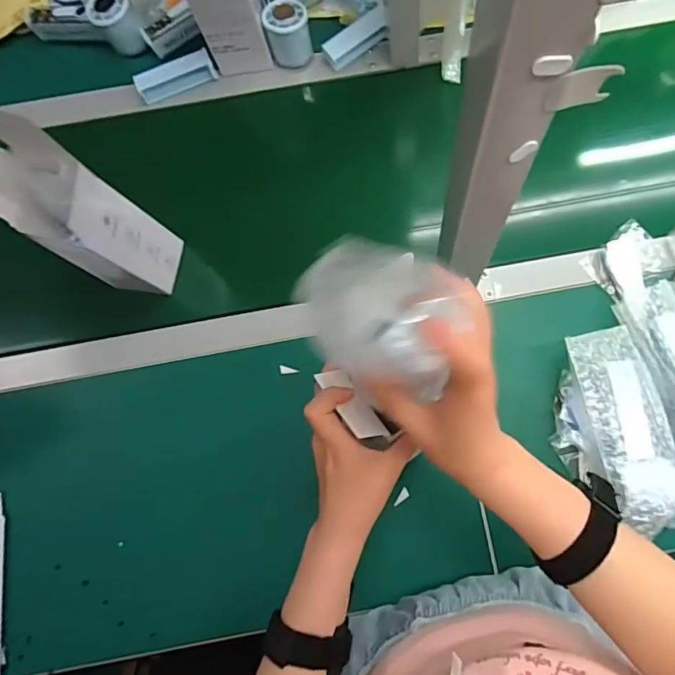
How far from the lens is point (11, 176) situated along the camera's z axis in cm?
46.1

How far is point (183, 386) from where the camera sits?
662mm

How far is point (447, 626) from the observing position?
0.384 meters

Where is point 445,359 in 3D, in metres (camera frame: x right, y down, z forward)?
(0.060, 0.011, 0.260)

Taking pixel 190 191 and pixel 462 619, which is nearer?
pixel 462 619

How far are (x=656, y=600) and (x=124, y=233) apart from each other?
1.779 ft

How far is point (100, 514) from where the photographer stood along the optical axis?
58.0 cm

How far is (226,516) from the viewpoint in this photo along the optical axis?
0.657 metres

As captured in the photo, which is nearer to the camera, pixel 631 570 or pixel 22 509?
pixel 631 570

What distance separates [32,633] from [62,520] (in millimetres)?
110

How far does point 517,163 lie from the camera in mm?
264

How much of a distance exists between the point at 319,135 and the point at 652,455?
642 mm

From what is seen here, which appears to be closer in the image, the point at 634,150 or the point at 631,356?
the point at 631,356

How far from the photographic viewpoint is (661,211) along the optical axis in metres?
0.546

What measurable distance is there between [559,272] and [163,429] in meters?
0.523

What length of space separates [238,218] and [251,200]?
35 mm

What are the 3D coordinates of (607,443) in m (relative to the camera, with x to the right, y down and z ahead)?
(0.267, 0.104, 0.453)

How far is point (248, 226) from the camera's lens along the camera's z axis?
76.1 cm

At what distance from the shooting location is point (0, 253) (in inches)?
32.06

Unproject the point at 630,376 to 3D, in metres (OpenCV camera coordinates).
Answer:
(0.308, 0.041, 0.477)

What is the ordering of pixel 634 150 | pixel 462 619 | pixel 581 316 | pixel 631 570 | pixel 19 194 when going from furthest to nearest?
pixel 634 150 → pixel 581 316 → pixel 19 194 → pixel 462 619 → pixel 631 570

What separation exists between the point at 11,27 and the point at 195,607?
799 mm

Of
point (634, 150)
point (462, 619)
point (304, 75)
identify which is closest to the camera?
point (462, 619)
